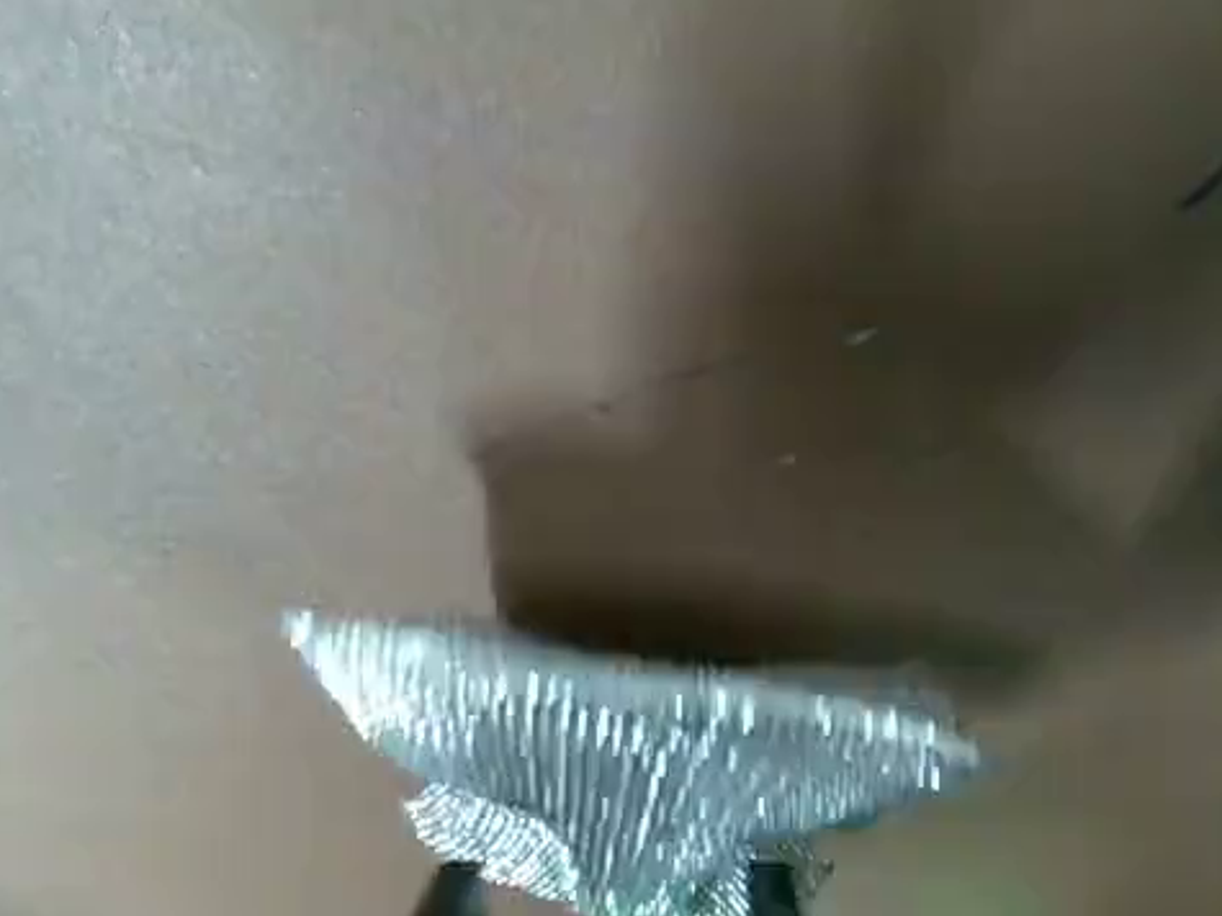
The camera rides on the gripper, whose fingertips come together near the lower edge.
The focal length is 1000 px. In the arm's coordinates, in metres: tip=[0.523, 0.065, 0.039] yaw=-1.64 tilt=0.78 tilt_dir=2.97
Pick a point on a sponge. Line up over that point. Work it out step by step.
Sponge: at (623, 744)
Spot straight below the gripper: (620, 903)
Offset right in the image: about 0.003 m
Offset up in the image: about 0.051 m
Image right, in the arm's axes = (cos(yaw), sin(yaw)) = (cos(-1.64), sin(-1.64)) = (-0.069, -0.998)
Image up, in the arm's axes = (-sin(yaw), cos(yaw)) = (0.998, -0.069)
Move = offset right * image right + offset up * image up = 0.003 * (-0.069, -0.998) + 0.051 * (0.998, -0.069) = (0.051, -0.007) m
Goal = tip + move = (0.523, 0.065) + (0.051, -0.007) = (0.574, 0.058) m
Length of the move = sqrt(0.051^2 + (-0.007)^2) = 0.051 m
Lined up already (within 0.02 m)? 0.051 >= 0.02, so no
